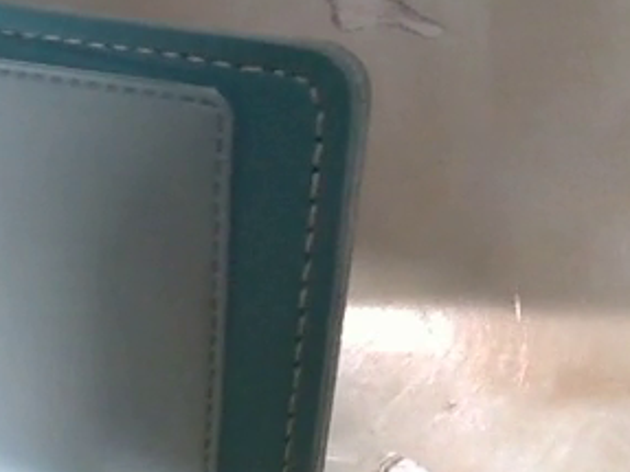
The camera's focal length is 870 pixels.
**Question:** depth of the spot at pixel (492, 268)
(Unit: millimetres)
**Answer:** roughly 124 mm

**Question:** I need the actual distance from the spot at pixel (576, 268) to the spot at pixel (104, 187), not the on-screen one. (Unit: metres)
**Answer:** roughly 0.069 m

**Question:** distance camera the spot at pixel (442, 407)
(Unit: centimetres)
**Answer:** roughly 13.2 cm

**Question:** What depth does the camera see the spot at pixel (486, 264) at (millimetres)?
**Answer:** roughly 124 mm

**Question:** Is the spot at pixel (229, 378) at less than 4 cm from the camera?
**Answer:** no

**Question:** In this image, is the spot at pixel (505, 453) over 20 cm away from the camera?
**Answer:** no

